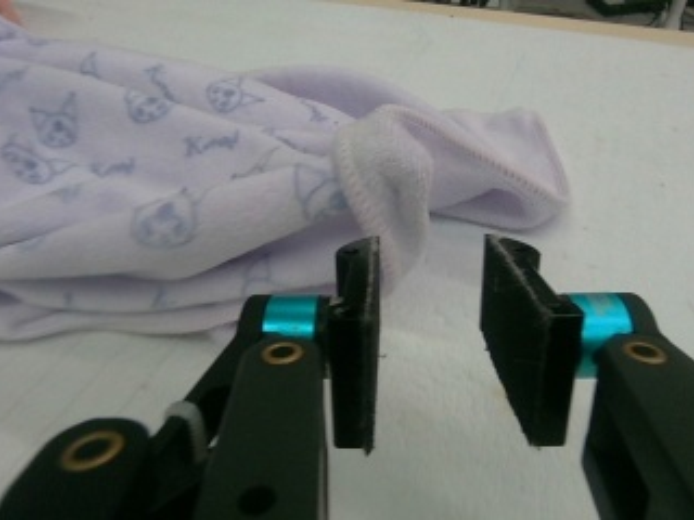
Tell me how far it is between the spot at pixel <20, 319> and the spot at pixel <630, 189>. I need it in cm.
28.1 cm

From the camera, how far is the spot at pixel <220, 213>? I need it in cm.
16.6 cm

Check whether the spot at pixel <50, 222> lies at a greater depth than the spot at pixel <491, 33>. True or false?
False

